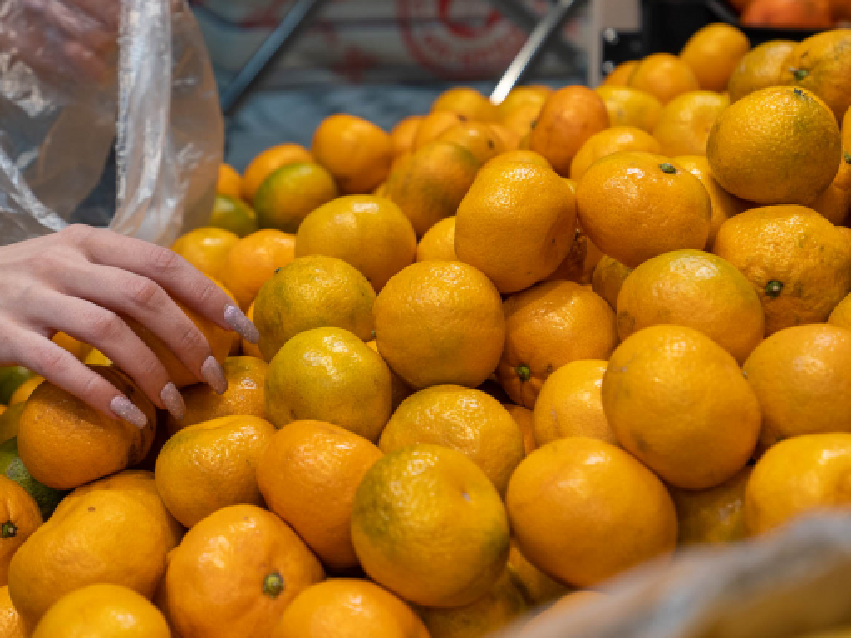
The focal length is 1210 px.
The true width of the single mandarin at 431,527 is 6.0 centimetres.
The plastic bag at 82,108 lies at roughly 82.0 centimetres from the camera.
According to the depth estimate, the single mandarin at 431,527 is 42.2 centimetres from the camera.
